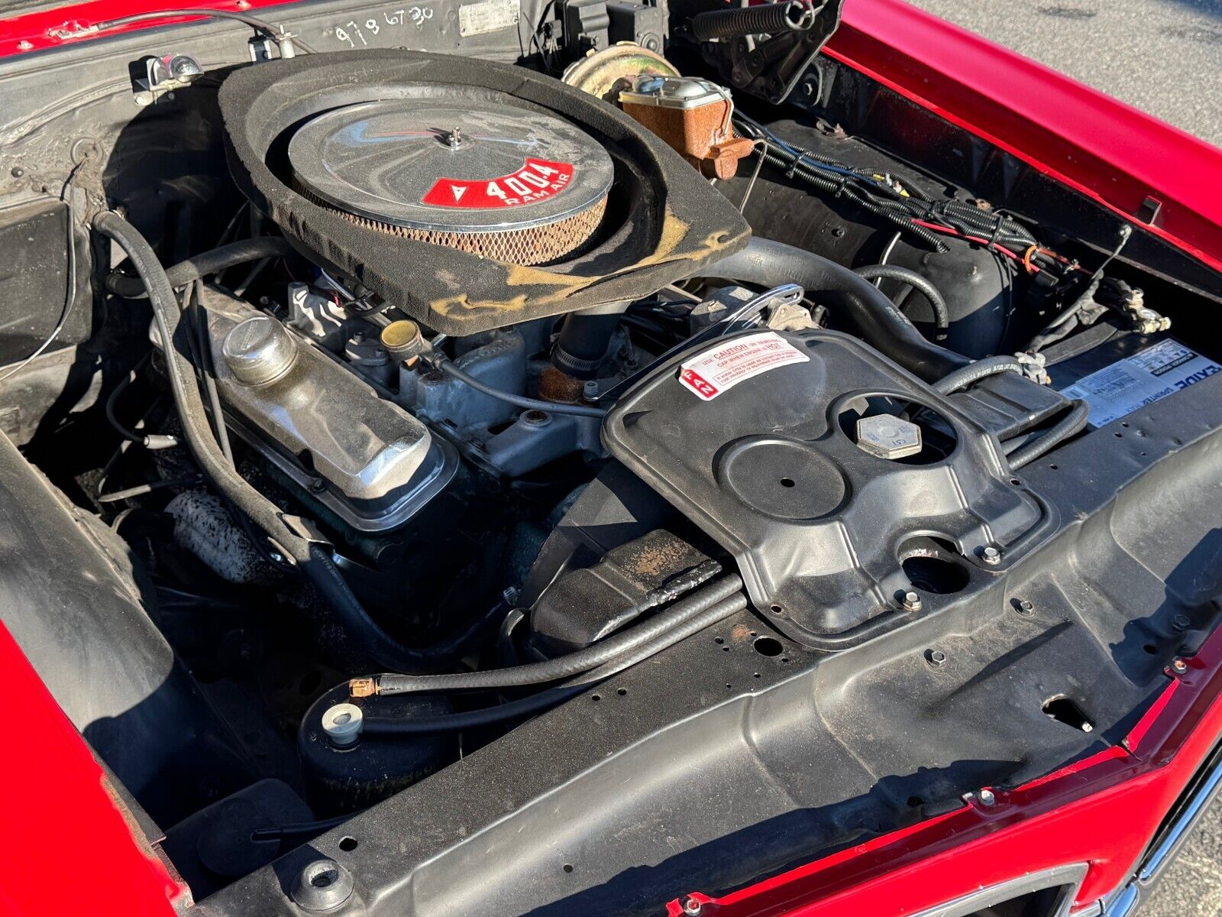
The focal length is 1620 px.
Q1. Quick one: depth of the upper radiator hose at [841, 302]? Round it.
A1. I'd say 192 cm.

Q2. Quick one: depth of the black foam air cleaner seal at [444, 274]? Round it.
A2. I'd say 156 cm.

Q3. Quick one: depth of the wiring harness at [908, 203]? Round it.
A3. I'd say 211 cm.

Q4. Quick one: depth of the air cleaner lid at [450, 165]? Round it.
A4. I'd say 170 cm.

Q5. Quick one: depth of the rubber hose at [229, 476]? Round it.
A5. I'd say 166 cm.

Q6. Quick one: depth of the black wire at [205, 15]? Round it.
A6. I'd say 189 cm.

